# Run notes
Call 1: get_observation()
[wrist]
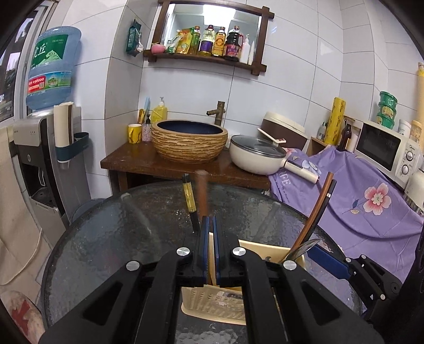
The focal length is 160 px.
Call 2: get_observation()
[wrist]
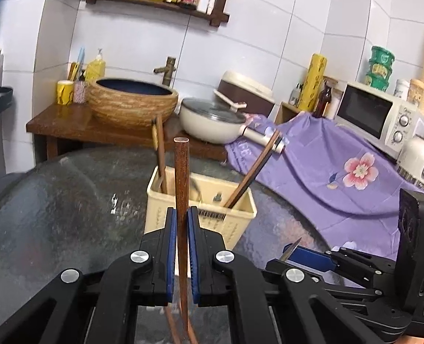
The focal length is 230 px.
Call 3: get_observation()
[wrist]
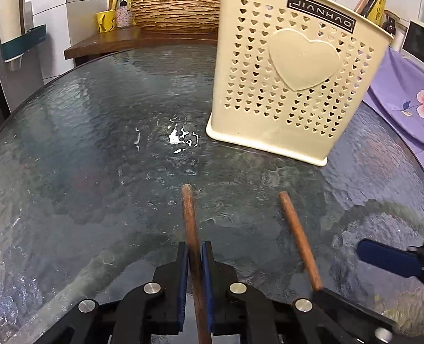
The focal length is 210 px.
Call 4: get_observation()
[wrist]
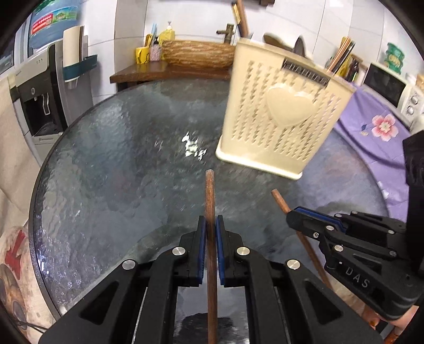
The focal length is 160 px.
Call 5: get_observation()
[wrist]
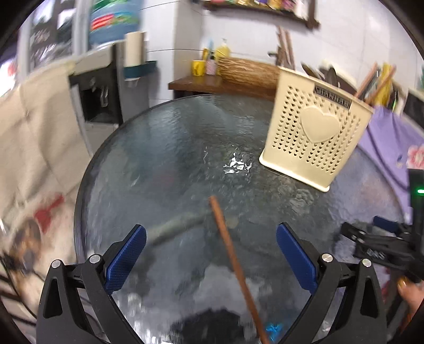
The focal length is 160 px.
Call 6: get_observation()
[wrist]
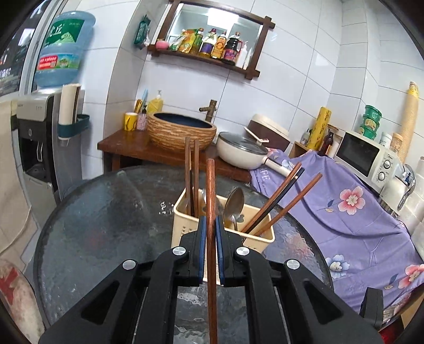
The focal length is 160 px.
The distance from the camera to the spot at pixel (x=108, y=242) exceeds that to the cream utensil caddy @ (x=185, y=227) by 6.3 centimeters.
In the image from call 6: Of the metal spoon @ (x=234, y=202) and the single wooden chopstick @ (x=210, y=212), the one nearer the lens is the single wooden chopstick.
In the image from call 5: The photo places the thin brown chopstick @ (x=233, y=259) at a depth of 14.8 centimeters.
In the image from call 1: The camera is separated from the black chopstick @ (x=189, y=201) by 17.0 centimeters.
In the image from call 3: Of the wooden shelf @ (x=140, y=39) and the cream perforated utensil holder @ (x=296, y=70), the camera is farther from the wooden shelf.
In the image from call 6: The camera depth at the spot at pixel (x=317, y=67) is 88.9 centimeters.
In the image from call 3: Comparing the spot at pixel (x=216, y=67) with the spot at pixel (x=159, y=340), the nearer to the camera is the spot at pixel (x=159, y=340).
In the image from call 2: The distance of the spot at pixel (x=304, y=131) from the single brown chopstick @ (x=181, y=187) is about 111.6 centimeters.
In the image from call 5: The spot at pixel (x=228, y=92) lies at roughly 66.2 centimeters from the camera.
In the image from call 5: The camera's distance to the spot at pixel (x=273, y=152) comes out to 23.8 centimeters.
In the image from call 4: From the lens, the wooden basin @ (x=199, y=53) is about 51.9 centimeters away.
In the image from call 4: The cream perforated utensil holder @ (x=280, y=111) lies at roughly 15.4 centimeters from the camera.
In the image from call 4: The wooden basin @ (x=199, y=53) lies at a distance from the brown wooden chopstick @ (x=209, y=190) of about 64.5 centimeters.
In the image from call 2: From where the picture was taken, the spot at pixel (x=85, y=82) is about 86.4 centimeters away.
